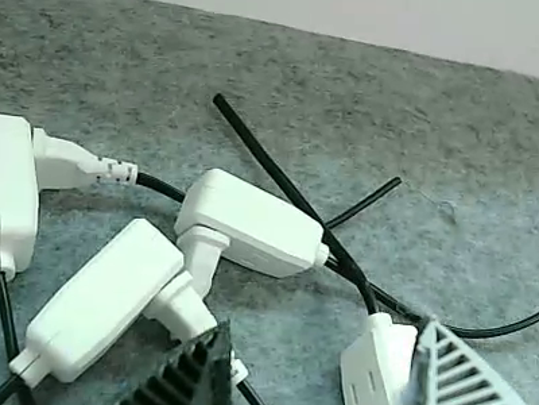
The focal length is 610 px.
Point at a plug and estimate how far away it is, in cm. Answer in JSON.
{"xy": [101, 299], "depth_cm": 19.5}
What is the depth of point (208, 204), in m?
0.24
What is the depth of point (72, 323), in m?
0.19
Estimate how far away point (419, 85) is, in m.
0.41
